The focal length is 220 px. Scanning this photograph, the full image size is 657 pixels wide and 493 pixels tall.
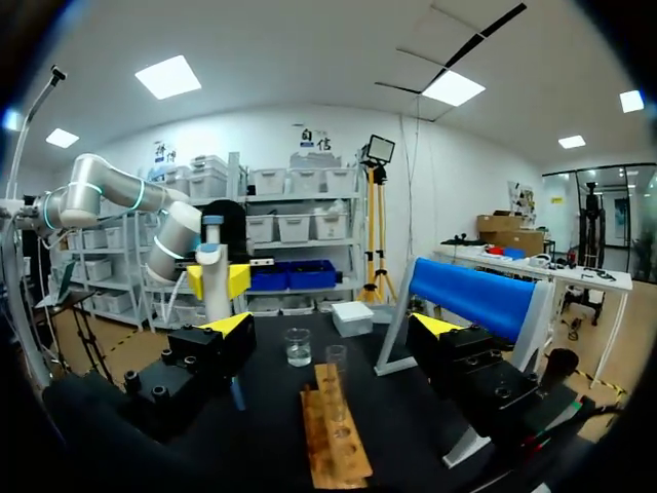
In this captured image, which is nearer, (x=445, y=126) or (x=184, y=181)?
(x=184, y=181)

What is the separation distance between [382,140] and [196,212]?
1.650 meters

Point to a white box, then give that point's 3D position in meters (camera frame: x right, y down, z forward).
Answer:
(352, 316), at (0.058, 0.227, 0.614)

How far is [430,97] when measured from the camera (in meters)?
2.010

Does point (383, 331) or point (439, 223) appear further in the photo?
point (439, 223)

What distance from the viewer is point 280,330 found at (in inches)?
26.00

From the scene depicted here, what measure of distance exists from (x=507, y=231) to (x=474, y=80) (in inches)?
82.12

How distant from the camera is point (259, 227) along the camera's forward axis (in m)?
1.757

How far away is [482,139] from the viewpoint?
2.894m

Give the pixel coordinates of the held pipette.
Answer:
[214, 281]

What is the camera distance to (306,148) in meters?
2.366

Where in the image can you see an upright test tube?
(337, 368)

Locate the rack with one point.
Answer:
(335, 442)

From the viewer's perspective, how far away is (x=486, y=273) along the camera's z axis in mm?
238

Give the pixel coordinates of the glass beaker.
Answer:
(298, 346)

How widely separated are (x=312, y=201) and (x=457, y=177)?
2229 mm

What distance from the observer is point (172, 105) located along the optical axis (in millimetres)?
1665

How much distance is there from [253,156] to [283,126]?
51.8 cm

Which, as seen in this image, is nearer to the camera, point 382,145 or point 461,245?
point 382,145

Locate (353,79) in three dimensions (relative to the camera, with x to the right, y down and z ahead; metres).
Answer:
(0.218, -1.702, 1.829)

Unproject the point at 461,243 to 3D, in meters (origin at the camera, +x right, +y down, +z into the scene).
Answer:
(1.426, 0.040, 2.107)

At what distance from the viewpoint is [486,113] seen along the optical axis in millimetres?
2105
